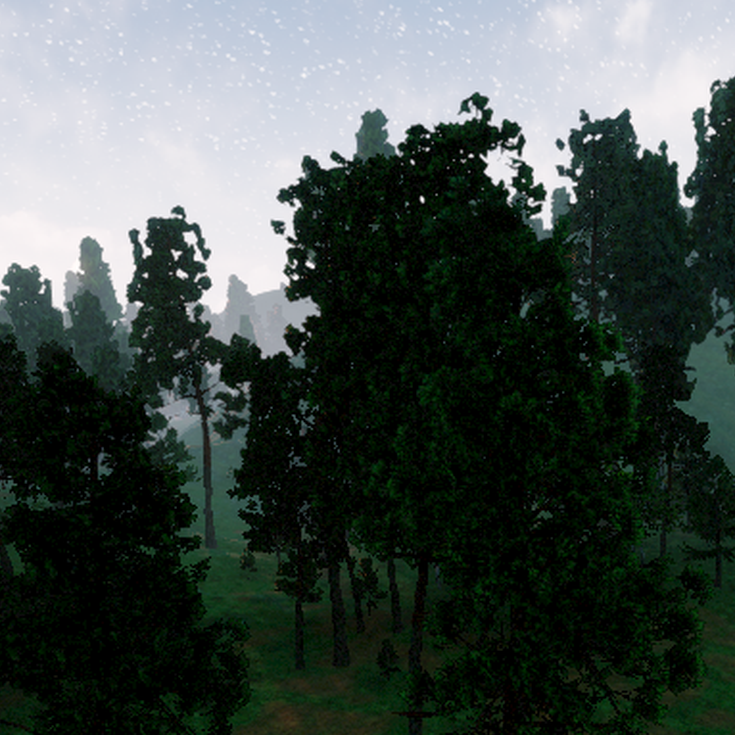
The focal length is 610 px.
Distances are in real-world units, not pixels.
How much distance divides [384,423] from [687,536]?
61.0 metres

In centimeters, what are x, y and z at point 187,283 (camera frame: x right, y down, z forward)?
(-2142, -982, 8039)

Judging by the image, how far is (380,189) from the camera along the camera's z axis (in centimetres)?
2928

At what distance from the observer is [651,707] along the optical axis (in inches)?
622

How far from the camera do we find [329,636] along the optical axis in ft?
186

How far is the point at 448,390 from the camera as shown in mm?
19346

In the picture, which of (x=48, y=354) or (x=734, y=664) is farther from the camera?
(x=48, y=354)

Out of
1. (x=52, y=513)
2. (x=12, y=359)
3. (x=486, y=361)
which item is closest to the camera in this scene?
(x=486, y=361)

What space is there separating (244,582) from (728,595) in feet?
173

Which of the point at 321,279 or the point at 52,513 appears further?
the point at 321,279

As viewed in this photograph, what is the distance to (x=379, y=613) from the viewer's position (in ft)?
200

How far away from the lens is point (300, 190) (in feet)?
181

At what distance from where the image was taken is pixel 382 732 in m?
39.7

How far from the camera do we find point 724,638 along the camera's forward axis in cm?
4960

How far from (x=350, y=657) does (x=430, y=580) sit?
733 inches

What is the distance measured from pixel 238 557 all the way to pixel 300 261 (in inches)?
1707

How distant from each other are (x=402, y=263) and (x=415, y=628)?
2288 centimetres

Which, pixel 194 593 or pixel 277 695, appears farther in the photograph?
pixel 277 695

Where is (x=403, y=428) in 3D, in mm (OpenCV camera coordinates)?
(1223, 1964, 18994)

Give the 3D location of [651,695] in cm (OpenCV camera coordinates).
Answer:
(777, 897, 1507)

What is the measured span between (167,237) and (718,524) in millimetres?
70946

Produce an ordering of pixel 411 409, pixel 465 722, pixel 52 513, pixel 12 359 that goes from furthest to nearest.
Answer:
1. pixel 12 359
2. pixel 465 722
3. pixel 411 409
4. pixel 52 513

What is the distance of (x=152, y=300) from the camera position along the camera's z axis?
8122cm
